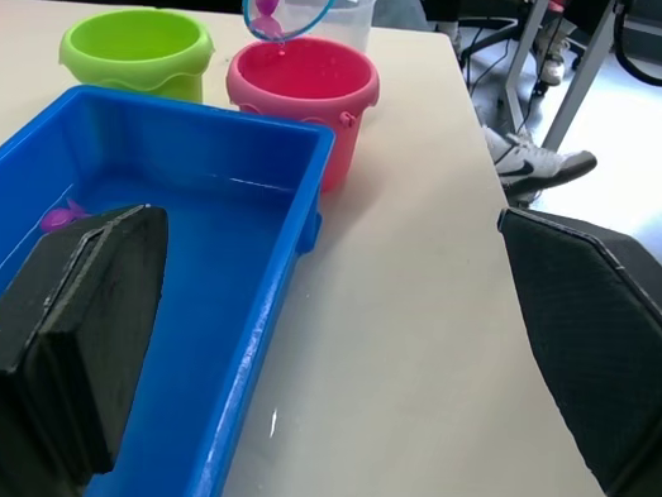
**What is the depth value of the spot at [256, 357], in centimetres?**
22.2cm

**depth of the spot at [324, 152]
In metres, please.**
0.321m

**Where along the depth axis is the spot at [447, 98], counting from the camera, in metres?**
0.571m

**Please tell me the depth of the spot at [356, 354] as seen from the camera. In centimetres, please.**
30.8cm

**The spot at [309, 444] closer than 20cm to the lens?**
No

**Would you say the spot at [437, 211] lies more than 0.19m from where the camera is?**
Yes

